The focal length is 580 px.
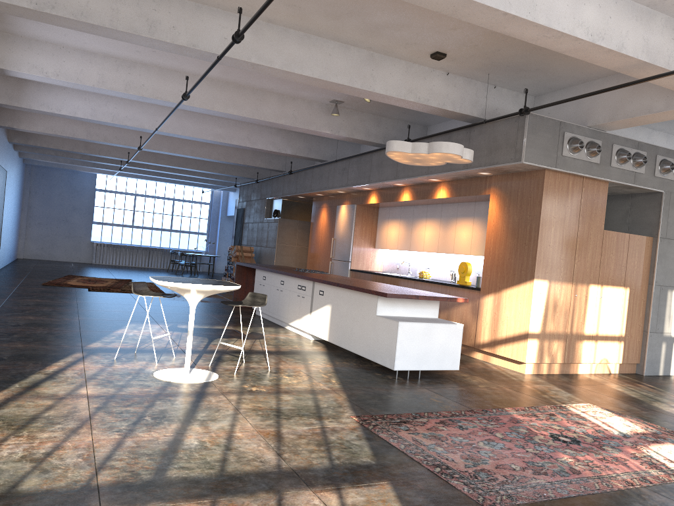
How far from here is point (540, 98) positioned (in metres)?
8.61

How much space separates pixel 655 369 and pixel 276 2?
7.28 metres

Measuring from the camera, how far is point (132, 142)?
14.3 m

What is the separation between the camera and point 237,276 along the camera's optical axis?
1248cm

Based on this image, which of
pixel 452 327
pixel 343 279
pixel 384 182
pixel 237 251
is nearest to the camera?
pixel 452 327

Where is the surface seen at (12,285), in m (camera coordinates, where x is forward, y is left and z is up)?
(12.44, 7.45, -0.42)

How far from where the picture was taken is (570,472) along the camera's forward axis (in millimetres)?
4029

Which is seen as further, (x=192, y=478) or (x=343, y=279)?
(x=343, y=279)

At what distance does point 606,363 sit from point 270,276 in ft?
19.2

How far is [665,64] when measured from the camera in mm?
5706

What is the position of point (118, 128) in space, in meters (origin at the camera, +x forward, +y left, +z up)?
(14.14, 5.90, 3.32)

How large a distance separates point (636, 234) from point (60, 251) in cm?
2118

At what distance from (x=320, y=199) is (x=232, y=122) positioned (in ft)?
9.71

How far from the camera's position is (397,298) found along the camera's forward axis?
7.14 m

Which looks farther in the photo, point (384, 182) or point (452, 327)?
point (384, 182)

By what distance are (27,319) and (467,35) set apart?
7.03 meters

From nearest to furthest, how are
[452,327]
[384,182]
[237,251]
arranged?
[452,327] < [384,182] < [237,251]

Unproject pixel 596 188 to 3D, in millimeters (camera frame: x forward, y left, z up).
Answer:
(8049, -3242, 1062)

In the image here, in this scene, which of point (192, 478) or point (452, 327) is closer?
point (192, 478)

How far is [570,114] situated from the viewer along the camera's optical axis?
805 cm

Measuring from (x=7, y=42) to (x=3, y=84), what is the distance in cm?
290

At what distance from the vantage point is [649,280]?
863 centimetres

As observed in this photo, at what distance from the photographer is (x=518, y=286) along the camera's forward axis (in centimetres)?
790
